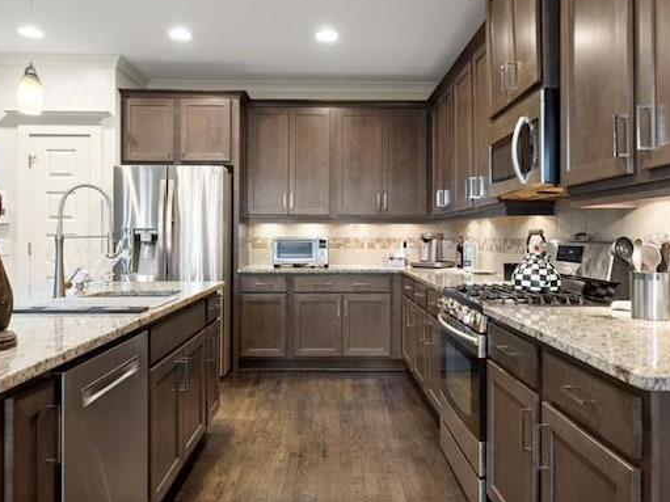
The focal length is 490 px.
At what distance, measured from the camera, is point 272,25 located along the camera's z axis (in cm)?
351

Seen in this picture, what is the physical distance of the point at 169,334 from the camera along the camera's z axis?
2.09 m

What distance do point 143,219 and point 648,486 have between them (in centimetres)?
385

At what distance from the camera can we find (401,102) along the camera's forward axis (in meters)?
4.57

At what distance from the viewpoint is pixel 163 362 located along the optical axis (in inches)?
79.2

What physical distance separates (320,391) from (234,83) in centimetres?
304

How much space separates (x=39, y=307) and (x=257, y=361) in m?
2.71

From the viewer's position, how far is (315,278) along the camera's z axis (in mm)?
4373

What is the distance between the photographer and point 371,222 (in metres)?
4.73

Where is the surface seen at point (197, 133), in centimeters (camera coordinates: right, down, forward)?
(-123, -106, 434)

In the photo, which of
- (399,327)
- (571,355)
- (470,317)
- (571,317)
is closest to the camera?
(571,355)

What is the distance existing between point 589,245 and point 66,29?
153 inches

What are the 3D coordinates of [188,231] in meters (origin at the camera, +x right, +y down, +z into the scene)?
(-1.23, -0.17, 4.08)

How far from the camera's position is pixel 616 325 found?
5.05 ft

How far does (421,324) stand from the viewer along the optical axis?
3.48 meters

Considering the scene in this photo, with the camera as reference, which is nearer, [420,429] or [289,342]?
[420,429]

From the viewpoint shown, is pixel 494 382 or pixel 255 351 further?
pixel 255 351

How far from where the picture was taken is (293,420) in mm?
3242

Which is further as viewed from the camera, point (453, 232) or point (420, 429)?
point (453, 232)

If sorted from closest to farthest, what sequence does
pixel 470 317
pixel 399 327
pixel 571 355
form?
pixel 571 355 < pixel 470 317 < pixel 399 327

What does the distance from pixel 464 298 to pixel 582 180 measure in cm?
73

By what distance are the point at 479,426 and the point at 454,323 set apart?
49 centimetres

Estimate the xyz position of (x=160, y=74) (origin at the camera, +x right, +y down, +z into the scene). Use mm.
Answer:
(-1659, -1686, 4609)
